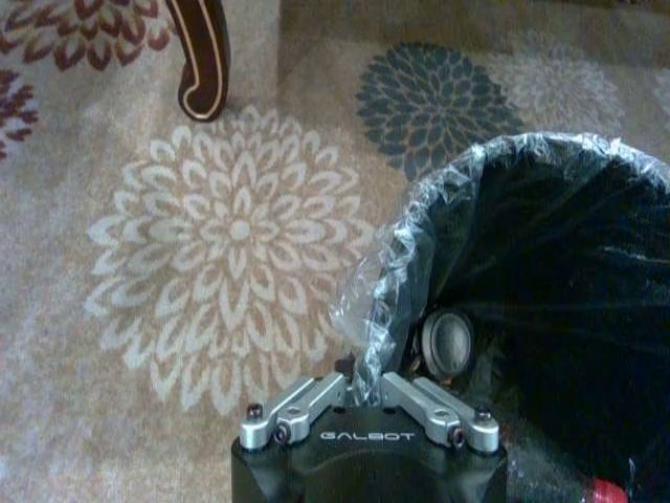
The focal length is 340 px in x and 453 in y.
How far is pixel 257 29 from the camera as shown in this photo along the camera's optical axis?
761 millimetres

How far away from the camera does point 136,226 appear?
0.535 m

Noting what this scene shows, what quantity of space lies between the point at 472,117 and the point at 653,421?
595mm

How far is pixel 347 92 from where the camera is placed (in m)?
0.715

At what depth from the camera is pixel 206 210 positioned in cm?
56.2

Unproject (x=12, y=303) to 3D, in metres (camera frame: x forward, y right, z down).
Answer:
(0.466, -0.451, 0.050)

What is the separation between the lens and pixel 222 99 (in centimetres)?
61.7

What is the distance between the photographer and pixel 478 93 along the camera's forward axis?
76.7 cm

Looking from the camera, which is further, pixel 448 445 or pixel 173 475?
pixel 173 475

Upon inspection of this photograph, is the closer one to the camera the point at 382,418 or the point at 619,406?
the point at 382,418

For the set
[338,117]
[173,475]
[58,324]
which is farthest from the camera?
[338,117]

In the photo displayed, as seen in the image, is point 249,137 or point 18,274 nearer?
point 18,274

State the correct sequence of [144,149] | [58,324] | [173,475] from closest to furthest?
1. [173,475]
2. [58,324]
3. [144,149]

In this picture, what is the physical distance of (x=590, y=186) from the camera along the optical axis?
217 mm

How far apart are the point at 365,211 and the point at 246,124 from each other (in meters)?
0.262

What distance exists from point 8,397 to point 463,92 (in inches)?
34.22

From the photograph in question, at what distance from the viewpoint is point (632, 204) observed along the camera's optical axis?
0.215 meters

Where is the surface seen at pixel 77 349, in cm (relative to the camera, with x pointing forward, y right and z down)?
(45.3, -35.1, 9.5)

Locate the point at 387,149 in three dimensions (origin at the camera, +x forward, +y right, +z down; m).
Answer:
(0.666, 0.095, -0.155)

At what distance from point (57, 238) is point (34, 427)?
8.24 inches

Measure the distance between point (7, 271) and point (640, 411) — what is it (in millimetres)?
730

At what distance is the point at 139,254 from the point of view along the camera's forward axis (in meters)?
0.517

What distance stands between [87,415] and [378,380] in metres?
0.442
